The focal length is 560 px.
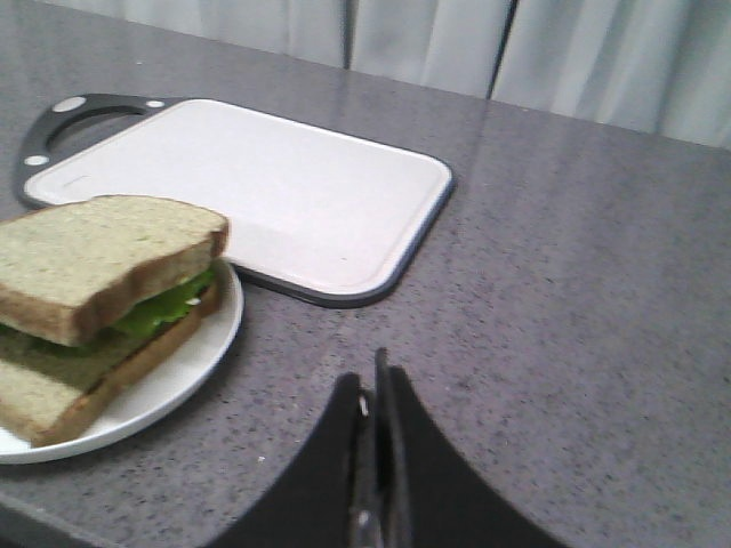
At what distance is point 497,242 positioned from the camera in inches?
17.74

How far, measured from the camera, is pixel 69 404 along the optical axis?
268 millimetres

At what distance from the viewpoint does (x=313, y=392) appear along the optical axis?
31.3 centimetres

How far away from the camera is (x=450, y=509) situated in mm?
68

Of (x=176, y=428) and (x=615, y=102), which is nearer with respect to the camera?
(x=176, y=428)

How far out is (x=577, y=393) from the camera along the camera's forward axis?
1.087ft

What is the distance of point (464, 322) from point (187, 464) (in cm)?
18.9

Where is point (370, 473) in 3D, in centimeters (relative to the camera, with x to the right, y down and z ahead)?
(0.1, 3.5, 9.4)

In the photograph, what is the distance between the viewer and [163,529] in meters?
0.246

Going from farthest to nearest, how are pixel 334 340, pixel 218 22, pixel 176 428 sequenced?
1. pixel 218 22
2. pixel 334 340
3. pixel 176 428

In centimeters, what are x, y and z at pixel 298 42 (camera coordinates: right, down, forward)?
(-8.6, -29.5, 76.6)

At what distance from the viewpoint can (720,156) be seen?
25.05 inches

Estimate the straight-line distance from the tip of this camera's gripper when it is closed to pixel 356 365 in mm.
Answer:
217

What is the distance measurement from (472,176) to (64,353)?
0.380m

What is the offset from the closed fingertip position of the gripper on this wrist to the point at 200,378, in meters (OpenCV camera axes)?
(-0.085, 0.028, 0.170)

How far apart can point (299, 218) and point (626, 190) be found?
32.4cm

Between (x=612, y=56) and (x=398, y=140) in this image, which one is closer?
(x=398, y=140)

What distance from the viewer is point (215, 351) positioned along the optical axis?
1.037 feet

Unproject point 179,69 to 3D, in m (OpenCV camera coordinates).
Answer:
(-0.220, -0.232, 0.685)

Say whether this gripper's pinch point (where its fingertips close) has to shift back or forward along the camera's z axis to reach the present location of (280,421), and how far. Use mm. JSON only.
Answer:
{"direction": "forward", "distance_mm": 178}

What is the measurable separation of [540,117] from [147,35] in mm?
532

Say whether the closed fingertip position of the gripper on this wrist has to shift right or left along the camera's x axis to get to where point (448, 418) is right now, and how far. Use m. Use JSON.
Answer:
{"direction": "right", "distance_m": 0.044}

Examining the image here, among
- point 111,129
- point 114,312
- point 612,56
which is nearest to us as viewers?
point 114,312

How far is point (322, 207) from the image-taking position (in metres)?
0.458

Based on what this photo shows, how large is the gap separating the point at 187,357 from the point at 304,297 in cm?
8.6

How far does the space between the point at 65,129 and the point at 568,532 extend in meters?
0.520

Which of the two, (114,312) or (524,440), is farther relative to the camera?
(524,440)
